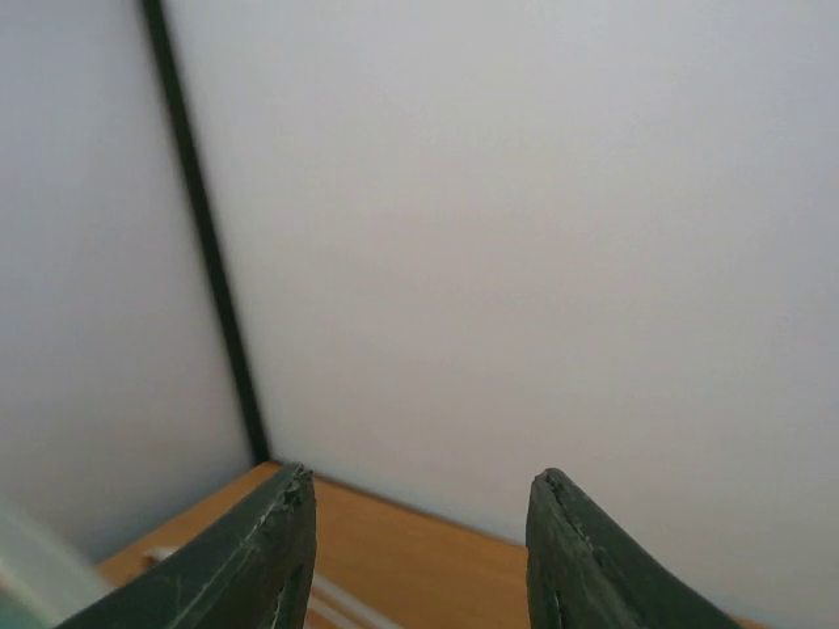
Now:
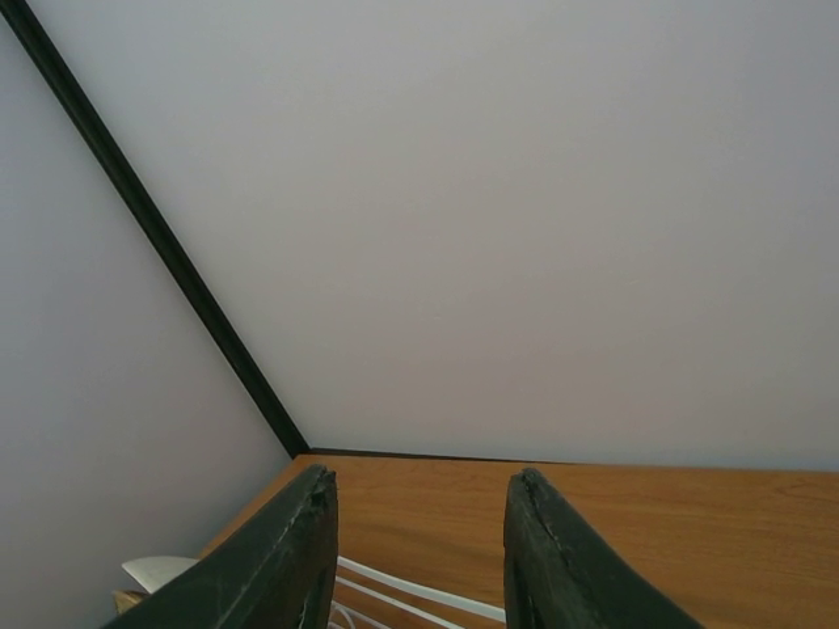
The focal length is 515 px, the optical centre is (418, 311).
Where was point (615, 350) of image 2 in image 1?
[610, 470]
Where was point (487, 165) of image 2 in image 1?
[554, 284]
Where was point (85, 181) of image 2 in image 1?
[152, 149]
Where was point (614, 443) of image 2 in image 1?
hidden
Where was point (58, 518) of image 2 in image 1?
[19, 465]
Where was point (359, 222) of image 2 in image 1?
[415, 284]
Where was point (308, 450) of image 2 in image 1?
[272, 459]
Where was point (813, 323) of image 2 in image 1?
[783, 503]
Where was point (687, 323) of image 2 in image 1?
[680, 468]
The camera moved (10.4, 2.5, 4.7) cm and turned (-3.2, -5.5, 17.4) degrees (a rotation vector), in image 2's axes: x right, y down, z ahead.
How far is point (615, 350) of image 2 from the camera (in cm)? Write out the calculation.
Same point in image 1: (610, 470)
Lens distortion: small
With the camera's turn undone = (610, 470) rotated by (3.2, 5.5, -17.4) degrees = (702, 372)
Parallax in x = 702 - 615 = 87 px
Pixels from centre = 702 - 418 = 284 px
Depth = (focal length * move right - pixels from centre * move ahead) / parallax = (515 * 10.4 - 284 * 4.7) / 87 = (5356 - 1334.8) / 87 = 4021.2 / 87 = 46.2 cm
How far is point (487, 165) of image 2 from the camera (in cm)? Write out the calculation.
Same point in image 1: (554, 284)
Lens distortion: small
With the camera's turn undone = (554, 284) rotated by (3.2, 5.5, -17.4) degrees = (589, 206)
Parallax in x = 589 - 487 = 102 px
Pixels from centre = 589 - 418 = 171 px
Depth = (focal length * move right - pixels from centre * move ahead) / parallax = (515 * 10.4 - 171 * 4.7) / 102 = (5356 - 803.7) / 102 = 4552.3 / 102 = 44.6 cm
